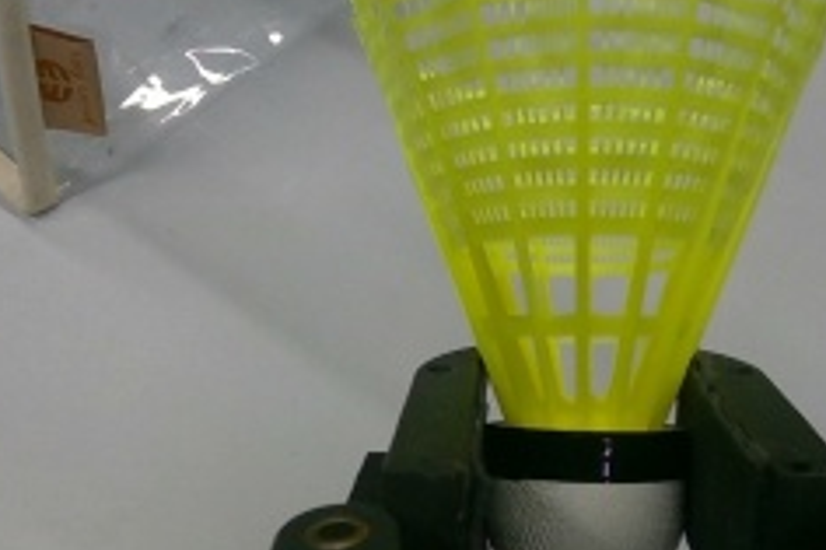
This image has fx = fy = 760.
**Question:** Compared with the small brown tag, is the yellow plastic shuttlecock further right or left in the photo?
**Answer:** Right

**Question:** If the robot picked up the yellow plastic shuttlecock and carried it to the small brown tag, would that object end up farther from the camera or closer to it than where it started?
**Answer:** Farther

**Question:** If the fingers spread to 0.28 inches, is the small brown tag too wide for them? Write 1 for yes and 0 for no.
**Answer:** 1

